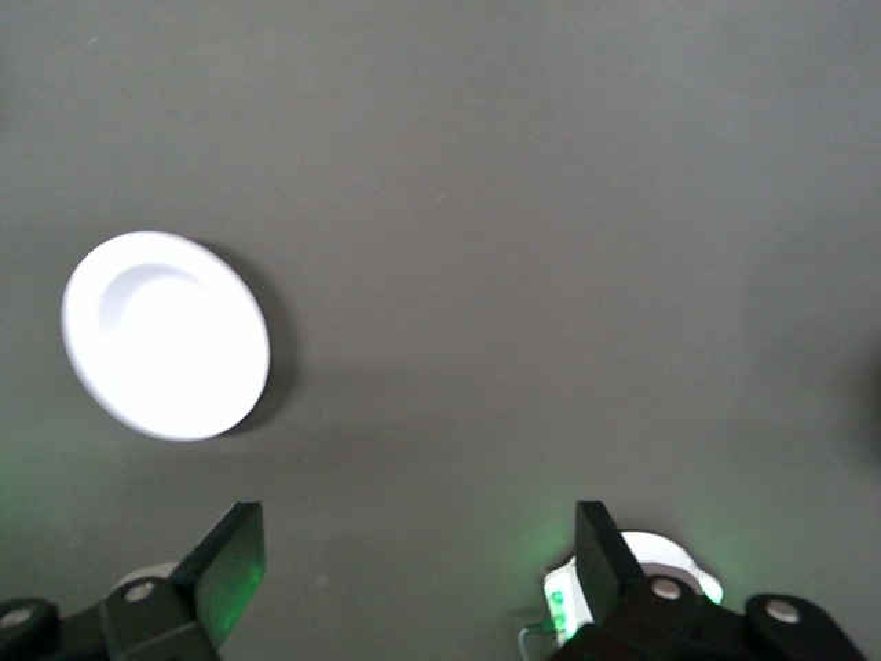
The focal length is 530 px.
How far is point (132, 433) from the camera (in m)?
0.62
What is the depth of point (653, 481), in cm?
55.2
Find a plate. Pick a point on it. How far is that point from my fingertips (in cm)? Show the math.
Where the fingertips would meet: at (409, 526), depth ≈ 16.4 cm
Plate: at (163, 327), depth ≈ 56.6 cm
Ahead = object depth - fingertip depth = 56.6 - 16.4 = 40.2 cm
Right of the fingertips ≈ -29.0 cm
Down from the fingertips ≈ -6.6 cm
Total distance = √(ahead² + right² + down²) = √(40.2² + (-29.0)² + (-6.6)²) = 50.0 cm
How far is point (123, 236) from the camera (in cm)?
51.2
